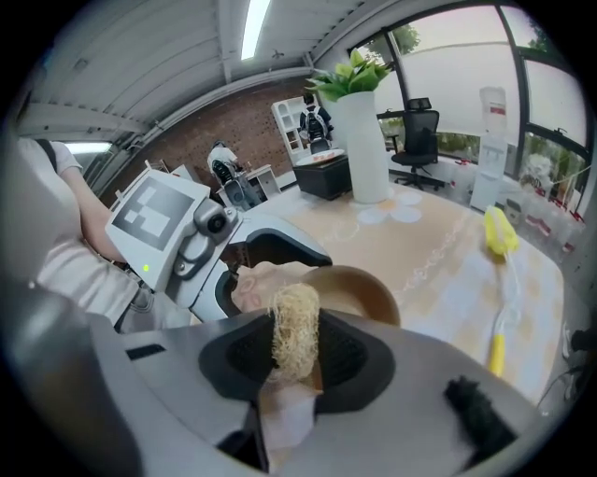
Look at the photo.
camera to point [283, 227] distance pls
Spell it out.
one hundred fifty-two millimetres

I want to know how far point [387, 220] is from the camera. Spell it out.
two hundred forty-five millimetres

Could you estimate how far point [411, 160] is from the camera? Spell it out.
one thousand two hundred sixty-two millimetres

